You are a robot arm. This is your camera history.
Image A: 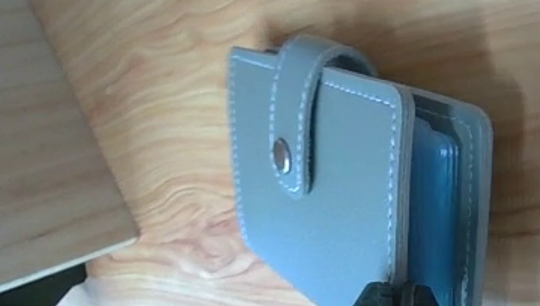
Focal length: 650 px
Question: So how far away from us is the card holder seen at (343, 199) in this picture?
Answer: About 0.160 metres

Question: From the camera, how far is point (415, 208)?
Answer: About 0.144 metres

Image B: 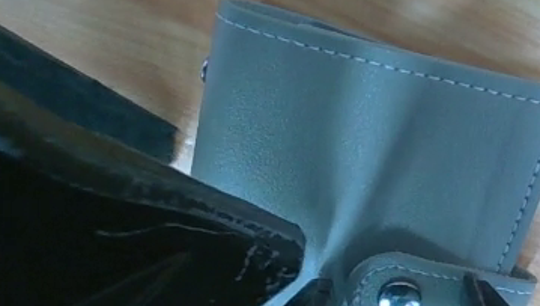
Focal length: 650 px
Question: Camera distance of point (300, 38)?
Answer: About 0.137 metres

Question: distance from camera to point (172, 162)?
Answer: About 0.162 metres

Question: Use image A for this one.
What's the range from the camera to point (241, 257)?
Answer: About 0.282 metres

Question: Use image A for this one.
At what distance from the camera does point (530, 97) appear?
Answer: About 0.140 metres

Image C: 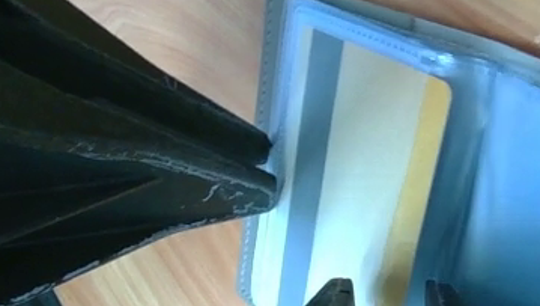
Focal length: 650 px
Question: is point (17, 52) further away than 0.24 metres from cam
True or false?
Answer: False

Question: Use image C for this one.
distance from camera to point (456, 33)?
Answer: About 0.138 metres

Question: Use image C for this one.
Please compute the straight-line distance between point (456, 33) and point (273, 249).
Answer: About 0.084 metres

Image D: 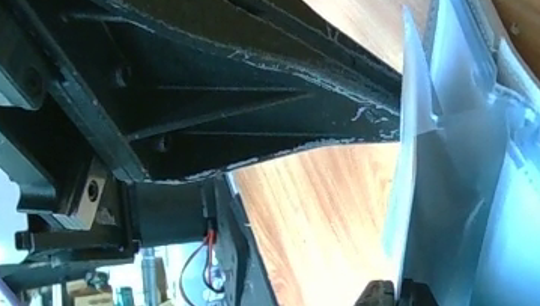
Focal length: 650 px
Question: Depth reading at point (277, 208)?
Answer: About 0.383 metres

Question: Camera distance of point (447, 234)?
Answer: About 0.142 metres

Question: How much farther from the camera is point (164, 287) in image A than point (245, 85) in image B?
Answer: 0.228 metres

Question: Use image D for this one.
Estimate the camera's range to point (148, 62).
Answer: About 0.172 metres

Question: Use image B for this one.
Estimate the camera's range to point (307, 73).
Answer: About 0.138 metres

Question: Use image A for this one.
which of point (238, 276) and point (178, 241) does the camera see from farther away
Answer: Point (178, 241)

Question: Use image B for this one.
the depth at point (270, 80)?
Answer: About 0.140 metres

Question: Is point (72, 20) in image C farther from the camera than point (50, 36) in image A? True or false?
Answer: False

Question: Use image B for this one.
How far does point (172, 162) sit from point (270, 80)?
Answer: About 0.036 metres

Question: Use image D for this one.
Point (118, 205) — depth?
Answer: About 0.514 metres

